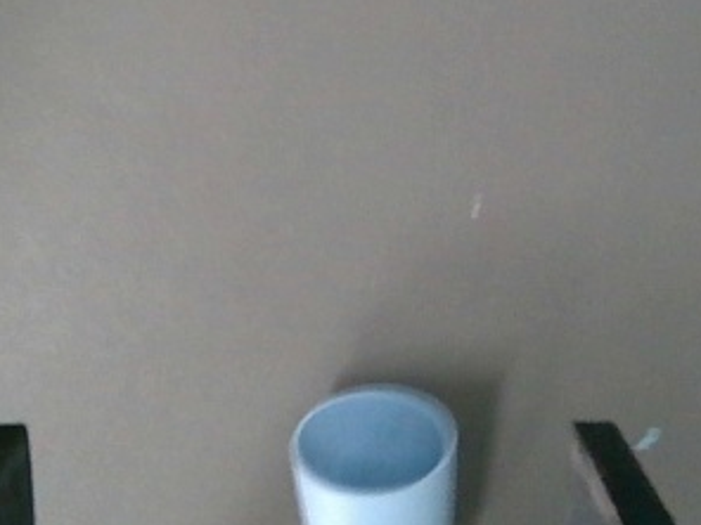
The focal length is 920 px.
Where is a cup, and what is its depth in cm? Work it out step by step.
Position in the image: (377, 511)
Edge pixels: (299, 513), (455, 513)
Span in the image = 455 - 299 = 156 px
True span ≈ 7.5 cm
Distance from the camera = focal length · true span / span in the image = 920 · 7.5 / 156 = 44.2 cm
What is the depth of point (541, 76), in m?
0.430
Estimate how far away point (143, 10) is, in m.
0.440
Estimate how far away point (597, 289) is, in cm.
45.4
